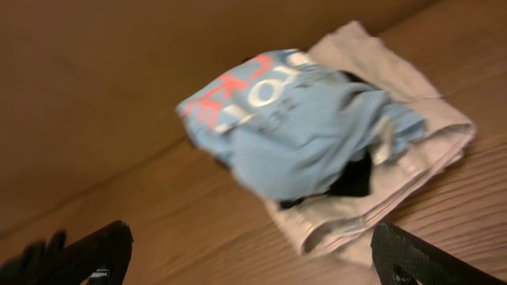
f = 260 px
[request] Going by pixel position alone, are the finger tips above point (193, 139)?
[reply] No.
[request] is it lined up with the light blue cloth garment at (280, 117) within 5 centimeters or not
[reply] yes
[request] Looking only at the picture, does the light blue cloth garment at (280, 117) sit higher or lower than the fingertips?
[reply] The light blue cloth garment at (280, 117) is higher in the picture.
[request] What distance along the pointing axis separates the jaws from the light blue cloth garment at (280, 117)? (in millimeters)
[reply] I'd say 173 millimeters.
